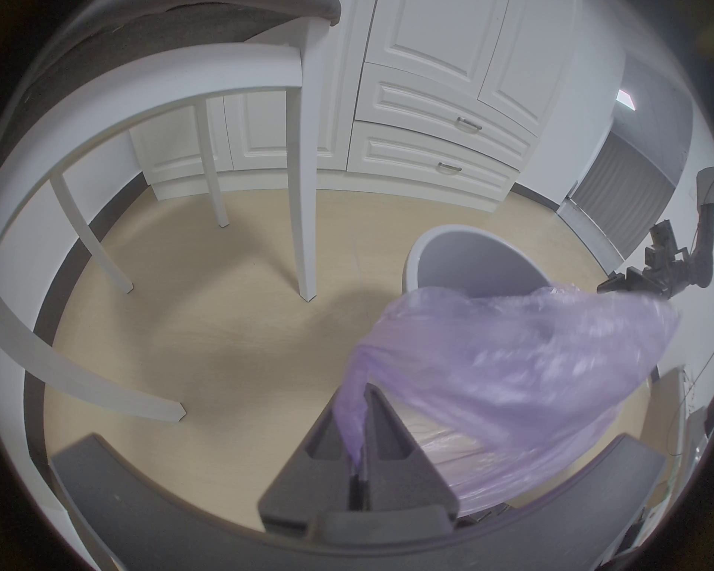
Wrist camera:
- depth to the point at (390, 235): 571 mm.
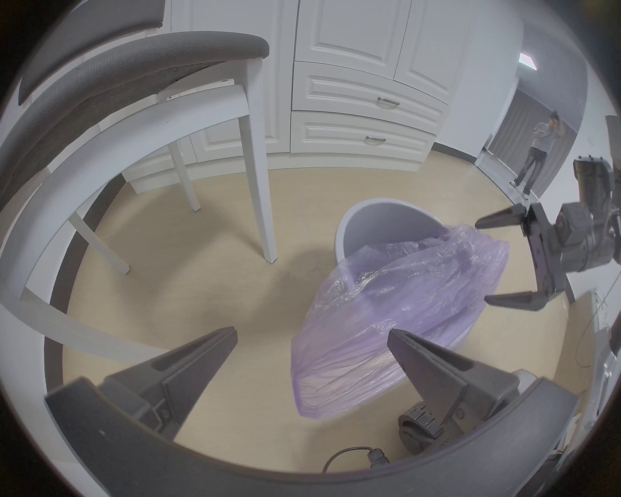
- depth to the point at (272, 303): 380 mm.
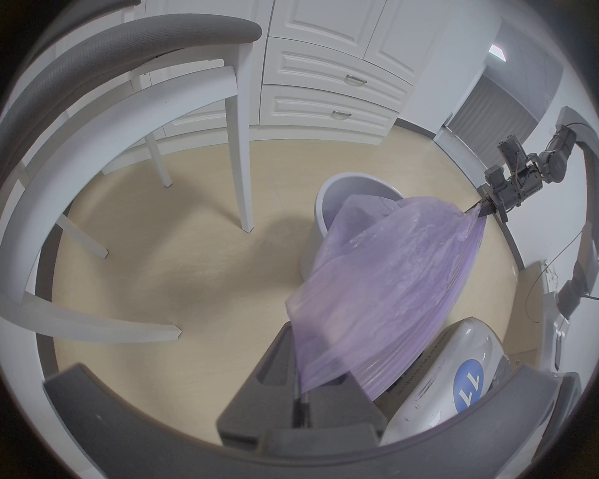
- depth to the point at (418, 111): 1224 mm.
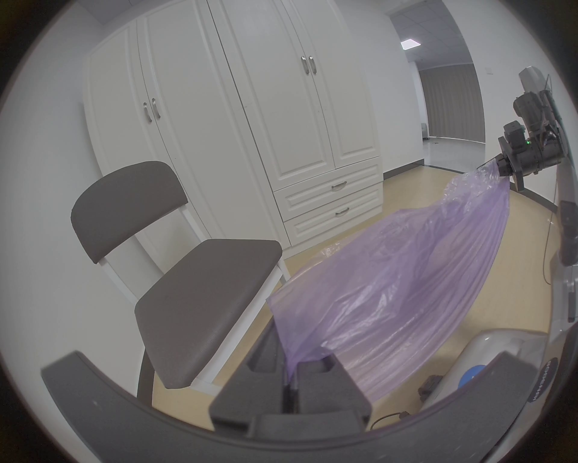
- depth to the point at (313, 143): 760 mm.
